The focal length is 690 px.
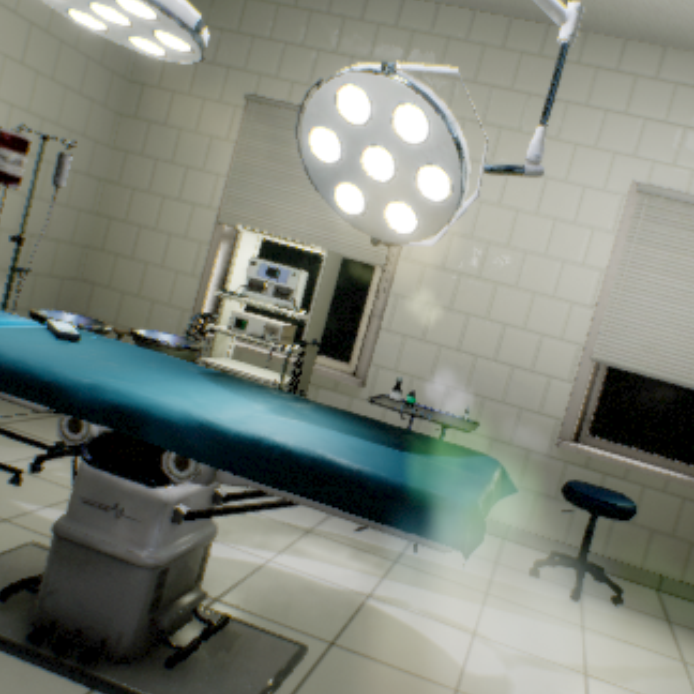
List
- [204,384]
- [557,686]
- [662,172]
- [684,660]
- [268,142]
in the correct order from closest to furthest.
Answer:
[204,384] → [557,686] → [684,660] → [662,172] → [268,142]

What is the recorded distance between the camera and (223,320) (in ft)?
14.7

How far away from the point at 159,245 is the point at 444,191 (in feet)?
11.1

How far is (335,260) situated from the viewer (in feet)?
14.3

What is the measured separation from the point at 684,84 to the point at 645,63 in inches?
10.9

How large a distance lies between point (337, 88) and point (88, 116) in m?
3.36

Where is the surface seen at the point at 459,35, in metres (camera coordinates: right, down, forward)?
(0.77, -2.07, 4.48)

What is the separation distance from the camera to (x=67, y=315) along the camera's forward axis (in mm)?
3852

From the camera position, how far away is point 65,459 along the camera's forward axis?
4.02 m

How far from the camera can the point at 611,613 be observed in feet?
11.7

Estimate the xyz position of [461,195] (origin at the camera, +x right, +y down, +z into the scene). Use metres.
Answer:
(0.39, -0.50, 2.22)

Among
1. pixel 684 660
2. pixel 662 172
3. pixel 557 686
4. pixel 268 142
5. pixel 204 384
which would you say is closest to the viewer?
pixel 204 384

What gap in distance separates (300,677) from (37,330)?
1.54 m

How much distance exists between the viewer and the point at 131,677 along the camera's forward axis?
216 cm

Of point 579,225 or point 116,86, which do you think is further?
point 116,86

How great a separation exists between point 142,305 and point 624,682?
3.98 meters

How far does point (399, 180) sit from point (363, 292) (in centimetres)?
253

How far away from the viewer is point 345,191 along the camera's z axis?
2454 mm

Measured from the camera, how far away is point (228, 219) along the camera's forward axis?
16.3ft

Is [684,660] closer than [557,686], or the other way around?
[557,686]

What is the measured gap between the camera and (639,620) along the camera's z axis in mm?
3555

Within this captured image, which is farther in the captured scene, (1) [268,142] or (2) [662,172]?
(1) [268,142]

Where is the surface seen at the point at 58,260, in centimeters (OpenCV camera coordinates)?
(-198, -61, 513)
